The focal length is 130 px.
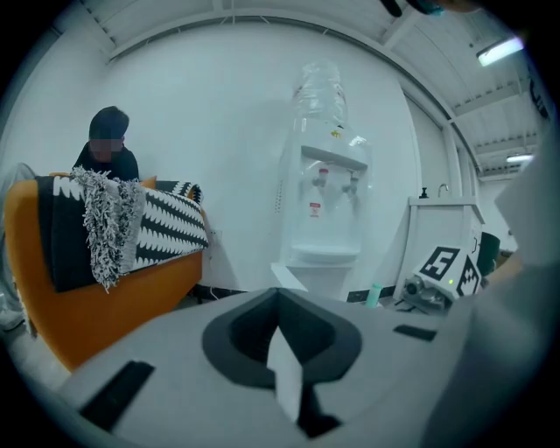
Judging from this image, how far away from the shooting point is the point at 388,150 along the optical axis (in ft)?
2.355

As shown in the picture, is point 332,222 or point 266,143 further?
point 266,143

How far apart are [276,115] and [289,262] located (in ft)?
2.551

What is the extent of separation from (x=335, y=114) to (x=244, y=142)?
0.461m

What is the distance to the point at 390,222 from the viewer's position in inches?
29.52

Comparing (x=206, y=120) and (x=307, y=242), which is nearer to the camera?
(x=307, y=242)

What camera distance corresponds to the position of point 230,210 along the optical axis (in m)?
0.644

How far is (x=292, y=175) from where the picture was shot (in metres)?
0.346

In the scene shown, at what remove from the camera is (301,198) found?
1.243 feet

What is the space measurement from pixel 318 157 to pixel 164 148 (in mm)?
864

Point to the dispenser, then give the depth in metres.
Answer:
(324, 220), 0.396 metres

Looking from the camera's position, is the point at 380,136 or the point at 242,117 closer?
the point at 242,117

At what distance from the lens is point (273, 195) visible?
25.97 inches

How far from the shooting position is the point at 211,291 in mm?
663

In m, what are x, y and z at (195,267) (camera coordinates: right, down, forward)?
(-0.403, 0.212, 0.564)

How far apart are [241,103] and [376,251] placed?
4.134 feet

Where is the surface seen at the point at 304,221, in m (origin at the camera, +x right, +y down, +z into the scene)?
(0.079, -0.006, 0.386)

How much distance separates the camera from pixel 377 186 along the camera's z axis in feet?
2.359
